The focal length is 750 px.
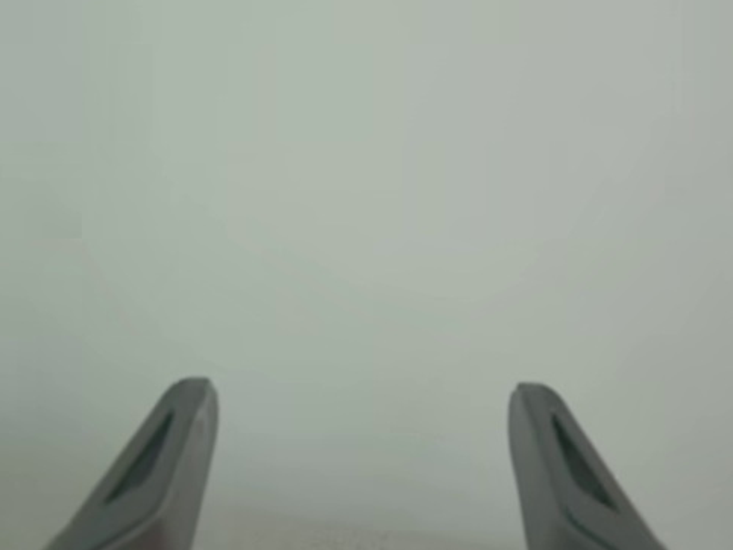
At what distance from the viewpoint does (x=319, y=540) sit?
0.403 metres

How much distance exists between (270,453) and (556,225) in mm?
324

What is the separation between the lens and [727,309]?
586mm

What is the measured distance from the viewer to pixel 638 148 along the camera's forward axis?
21.82 inches

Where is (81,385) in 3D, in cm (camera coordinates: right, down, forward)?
(-26.0, 10.1, 67.2)

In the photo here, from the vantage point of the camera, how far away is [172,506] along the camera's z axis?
85 millimetres

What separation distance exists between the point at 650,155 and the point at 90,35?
432 millimetres

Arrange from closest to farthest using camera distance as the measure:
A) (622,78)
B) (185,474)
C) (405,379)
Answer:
1. (185,474)
2. (622,78)
3. (405,379)

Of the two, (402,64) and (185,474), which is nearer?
(185,474)

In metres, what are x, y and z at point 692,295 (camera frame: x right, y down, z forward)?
(0.256, 0.017, 0.585)

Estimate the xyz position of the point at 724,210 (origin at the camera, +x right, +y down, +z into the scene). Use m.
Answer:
(0.269, -0.048, 0.561)

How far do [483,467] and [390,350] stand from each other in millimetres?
139

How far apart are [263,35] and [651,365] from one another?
1.323ft

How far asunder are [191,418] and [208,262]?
1.756 feet

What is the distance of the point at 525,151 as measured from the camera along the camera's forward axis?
564 millimetres

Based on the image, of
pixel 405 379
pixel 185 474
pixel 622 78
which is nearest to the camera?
pixel 185 474

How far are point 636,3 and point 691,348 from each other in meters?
0.271

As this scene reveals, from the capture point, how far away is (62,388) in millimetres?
676

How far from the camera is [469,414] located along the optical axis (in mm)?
642

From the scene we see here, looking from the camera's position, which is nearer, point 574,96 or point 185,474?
point 185,474

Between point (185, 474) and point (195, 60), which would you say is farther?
point (195, 60)

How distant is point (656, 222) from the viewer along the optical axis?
570 mm

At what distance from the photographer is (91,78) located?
58.2 cm
